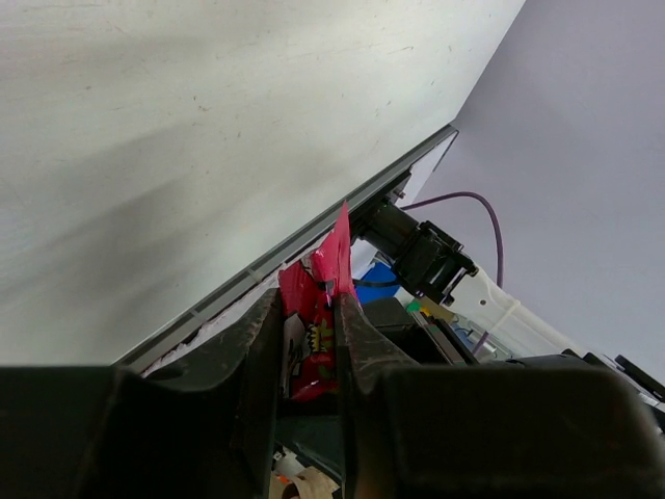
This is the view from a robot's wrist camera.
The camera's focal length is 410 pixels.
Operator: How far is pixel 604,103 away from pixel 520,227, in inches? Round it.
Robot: Roughly 9 inches.
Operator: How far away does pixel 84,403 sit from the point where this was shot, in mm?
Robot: Roughly 35 millimetres.
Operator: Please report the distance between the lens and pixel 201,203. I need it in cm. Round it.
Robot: Roughly 21 centimetres.
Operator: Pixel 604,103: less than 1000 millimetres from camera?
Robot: Yes.
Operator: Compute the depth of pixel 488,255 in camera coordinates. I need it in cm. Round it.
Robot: Roughly 82 centimetres.
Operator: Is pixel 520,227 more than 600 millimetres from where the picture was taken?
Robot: Yes.
